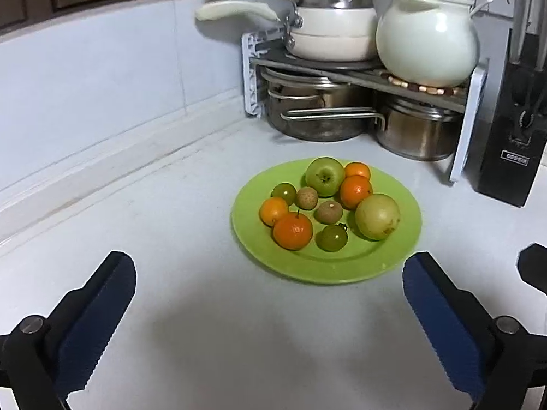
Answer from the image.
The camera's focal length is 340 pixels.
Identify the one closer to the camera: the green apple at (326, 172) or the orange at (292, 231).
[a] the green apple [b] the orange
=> [b]
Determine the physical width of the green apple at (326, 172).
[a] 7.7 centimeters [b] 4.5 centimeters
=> [b]
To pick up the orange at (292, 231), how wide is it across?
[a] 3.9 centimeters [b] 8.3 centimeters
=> [a]
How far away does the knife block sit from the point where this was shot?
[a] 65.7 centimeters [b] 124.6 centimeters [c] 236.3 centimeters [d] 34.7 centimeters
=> [d]
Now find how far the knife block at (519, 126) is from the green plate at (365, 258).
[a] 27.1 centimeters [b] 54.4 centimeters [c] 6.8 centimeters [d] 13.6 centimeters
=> [a]
